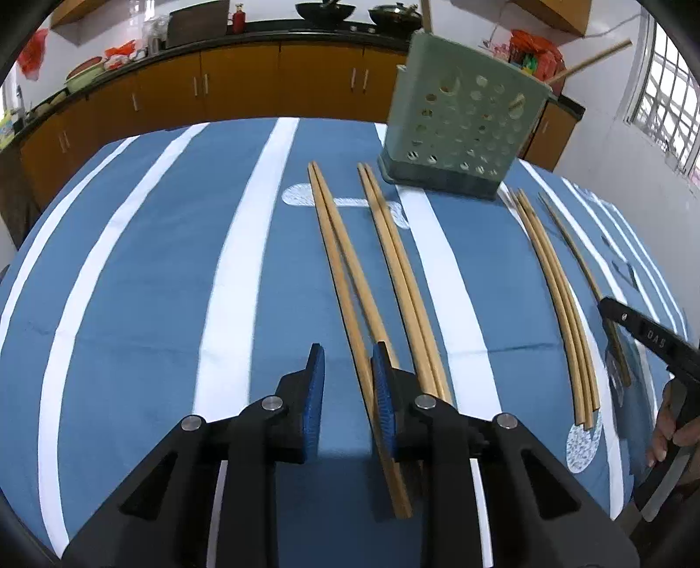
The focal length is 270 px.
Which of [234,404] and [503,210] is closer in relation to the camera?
[234,404]

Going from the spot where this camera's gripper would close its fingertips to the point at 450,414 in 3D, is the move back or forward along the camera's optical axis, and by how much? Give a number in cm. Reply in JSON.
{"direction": "back", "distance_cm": 6.2}

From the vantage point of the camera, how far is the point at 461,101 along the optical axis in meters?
0.165

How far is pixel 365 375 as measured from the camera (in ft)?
0.405

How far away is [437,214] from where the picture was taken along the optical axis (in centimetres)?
21.5

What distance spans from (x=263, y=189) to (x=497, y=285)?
0.648ft

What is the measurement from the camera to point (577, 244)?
0.242 m

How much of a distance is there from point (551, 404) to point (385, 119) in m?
1.419

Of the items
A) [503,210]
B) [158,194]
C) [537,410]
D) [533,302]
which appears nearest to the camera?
[537,410]

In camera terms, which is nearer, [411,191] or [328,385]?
[328,385]

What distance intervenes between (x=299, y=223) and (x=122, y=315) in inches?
5.42

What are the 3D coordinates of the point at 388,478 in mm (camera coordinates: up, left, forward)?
(-87, -17, 96)

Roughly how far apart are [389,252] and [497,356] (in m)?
0.095

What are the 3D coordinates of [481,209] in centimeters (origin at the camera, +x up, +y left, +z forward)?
(7.2, -12.8, 23.4)

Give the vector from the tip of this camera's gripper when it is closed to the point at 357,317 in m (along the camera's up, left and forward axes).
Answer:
(0.016, -0.005, 0.015)

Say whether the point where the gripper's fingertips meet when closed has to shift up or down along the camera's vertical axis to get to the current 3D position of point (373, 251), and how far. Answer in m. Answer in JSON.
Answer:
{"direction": "up", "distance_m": 0.056}

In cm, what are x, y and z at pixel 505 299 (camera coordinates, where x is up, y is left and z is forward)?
(-1.1, -11.1, 16.9)

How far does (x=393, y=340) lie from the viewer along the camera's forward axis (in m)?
0.140

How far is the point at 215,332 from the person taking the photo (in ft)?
0.421

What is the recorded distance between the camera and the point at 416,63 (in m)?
0.144

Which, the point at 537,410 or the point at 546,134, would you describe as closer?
the point at 537,410

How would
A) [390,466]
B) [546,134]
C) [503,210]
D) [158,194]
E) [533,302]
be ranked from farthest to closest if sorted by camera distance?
1. [546,134]
2. [503,210]
3. [158,194]
4. [533,302]
5. [390,466]

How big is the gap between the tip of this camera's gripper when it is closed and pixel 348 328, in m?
0.014

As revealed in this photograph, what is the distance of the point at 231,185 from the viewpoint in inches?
8.12

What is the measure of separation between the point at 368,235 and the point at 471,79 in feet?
0.500

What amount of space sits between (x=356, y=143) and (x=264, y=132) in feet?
0.368

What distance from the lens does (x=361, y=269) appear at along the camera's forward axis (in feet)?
0.543
